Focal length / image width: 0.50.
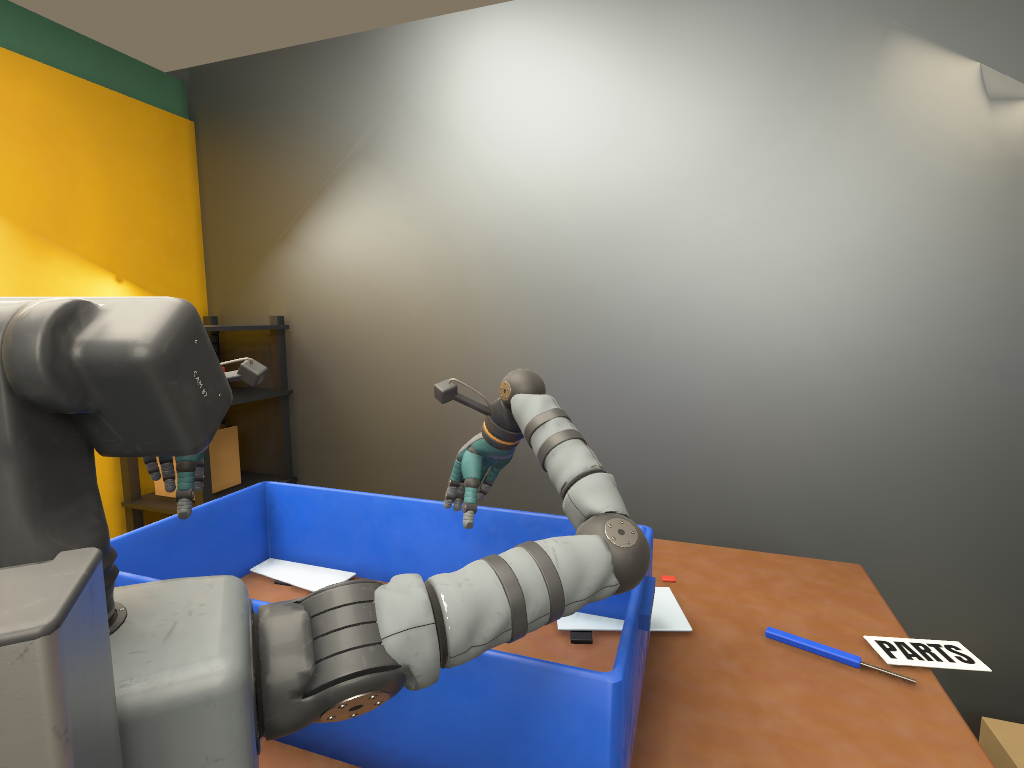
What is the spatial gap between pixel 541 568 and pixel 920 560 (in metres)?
1.485

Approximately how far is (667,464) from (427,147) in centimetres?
129.1

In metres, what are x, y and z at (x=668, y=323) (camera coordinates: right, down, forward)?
(0.467, -0.181, 1.595)

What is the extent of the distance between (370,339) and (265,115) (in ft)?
3.013

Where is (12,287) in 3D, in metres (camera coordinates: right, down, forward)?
(-1.446, -0.279, 1.546)

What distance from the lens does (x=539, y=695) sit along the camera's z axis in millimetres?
529

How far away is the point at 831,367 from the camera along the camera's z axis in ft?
4.821

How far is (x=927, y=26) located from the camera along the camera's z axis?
131.5 cm

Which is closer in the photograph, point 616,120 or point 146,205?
point 616,120

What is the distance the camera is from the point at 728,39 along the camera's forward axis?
1.457 meters

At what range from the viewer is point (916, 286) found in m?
1.385

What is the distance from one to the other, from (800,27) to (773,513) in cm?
132.3

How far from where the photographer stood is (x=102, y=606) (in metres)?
0.256

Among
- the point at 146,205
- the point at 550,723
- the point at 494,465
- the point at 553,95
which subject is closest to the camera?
the point at 550,723

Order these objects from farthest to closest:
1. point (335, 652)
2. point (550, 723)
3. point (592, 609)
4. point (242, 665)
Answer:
point (592, 609) > point (550, 723) > point (335, 652) > point (242, 665)

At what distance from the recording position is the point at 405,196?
1824 millimetres

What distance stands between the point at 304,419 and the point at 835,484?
1.814 m

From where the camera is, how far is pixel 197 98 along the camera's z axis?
2059 mm

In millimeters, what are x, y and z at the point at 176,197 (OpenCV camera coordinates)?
(-1269, -705, 2020)

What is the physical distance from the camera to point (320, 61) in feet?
6.130

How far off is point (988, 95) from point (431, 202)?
1.513 m

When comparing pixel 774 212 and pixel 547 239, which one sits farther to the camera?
pixel 547 239

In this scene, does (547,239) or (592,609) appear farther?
(547,239)
